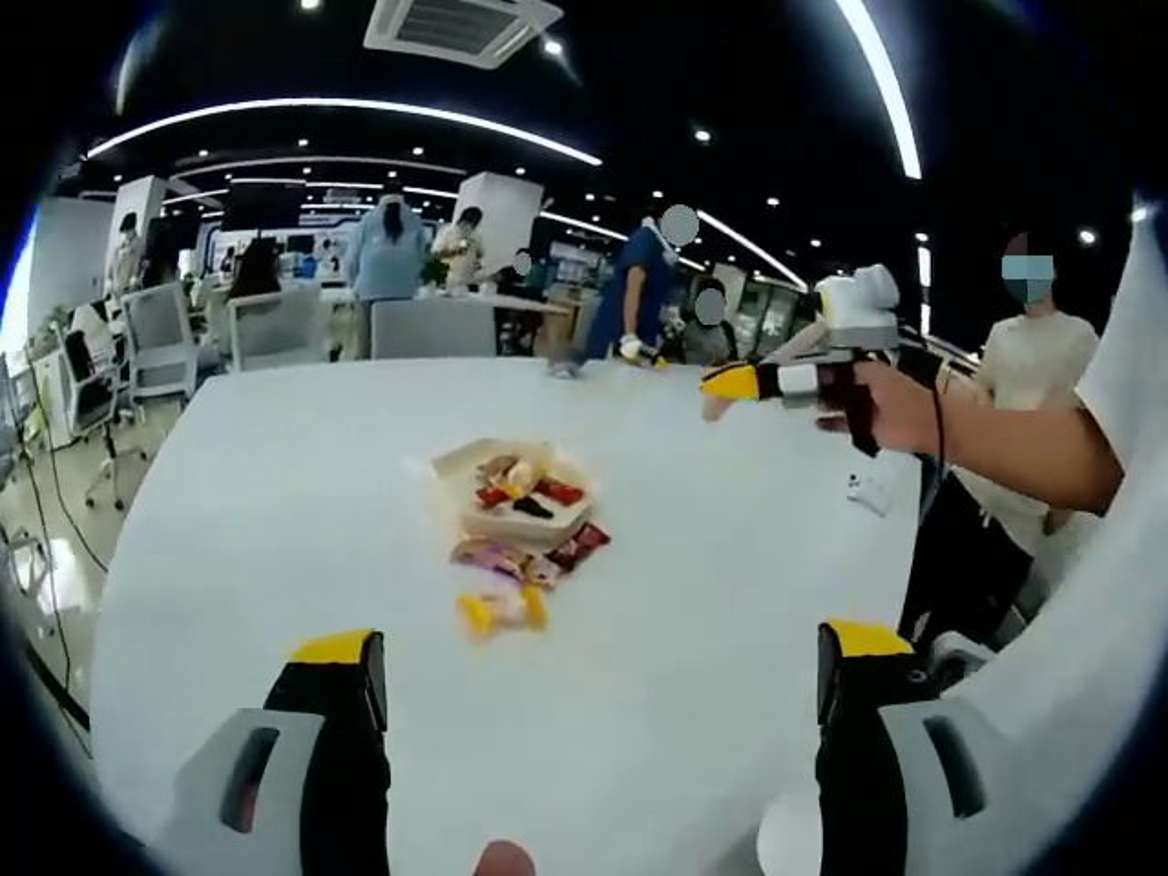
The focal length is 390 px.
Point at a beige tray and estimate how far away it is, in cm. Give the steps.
Location: (457, 469)
Edges: (438, 482), (593, 501)
Apparent size = sqrt((593 - 438)^2 + (501 - 482)^2) = 156 px
Physical size: about 19.8 cm
Distance from the camera = focal length * physical size / apparent size = 390 * 19.8 / 156 = 49.5 cm
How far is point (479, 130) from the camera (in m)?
3.389
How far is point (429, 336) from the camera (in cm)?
109.1
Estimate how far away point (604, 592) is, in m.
0.369
